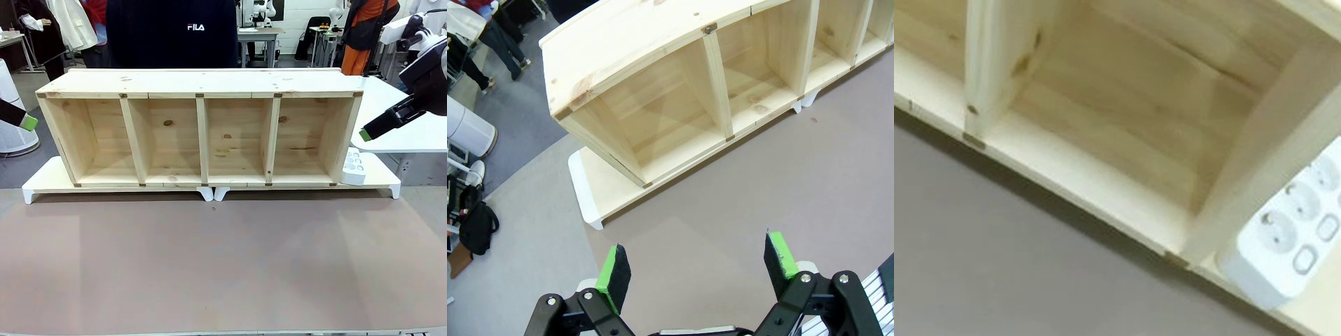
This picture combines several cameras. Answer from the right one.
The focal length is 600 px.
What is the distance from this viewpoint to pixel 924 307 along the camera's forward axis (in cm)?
47.0

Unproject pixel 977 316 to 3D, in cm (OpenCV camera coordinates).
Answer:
(-11.6, 12.2, 47.7)

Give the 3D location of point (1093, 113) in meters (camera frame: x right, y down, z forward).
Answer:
(-0.020, -0.047, 0.513)

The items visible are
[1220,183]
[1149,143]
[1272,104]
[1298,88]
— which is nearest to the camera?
[1298,88]

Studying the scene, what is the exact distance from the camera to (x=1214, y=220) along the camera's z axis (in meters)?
0.419

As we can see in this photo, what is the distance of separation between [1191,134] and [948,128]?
0.209 m

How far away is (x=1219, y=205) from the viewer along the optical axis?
0.421m

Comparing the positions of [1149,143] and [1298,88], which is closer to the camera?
[1298,88]

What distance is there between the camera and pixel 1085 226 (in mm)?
539

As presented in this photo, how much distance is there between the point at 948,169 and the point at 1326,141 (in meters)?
0.352

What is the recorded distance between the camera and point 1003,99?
477 millimetres

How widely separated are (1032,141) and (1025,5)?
0.122 metres

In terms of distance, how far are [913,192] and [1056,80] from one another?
0.162m

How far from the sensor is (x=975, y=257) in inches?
19.70

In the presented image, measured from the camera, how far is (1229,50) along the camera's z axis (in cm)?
53.3

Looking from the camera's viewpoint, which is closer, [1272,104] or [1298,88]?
[1298,88]

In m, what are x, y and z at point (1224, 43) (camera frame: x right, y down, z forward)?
(0.096, -0.113, 0.530)

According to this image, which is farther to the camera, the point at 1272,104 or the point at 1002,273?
the point at 1002,273

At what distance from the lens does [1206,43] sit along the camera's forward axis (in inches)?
21.33

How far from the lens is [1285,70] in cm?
49.2

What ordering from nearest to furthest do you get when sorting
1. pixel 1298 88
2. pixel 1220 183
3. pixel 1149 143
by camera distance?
pixel 1298 88
pixel 1220 183
pixel 1149 143

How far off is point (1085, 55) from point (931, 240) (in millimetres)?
214

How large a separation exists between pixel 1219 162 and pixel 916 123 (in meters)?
0.282
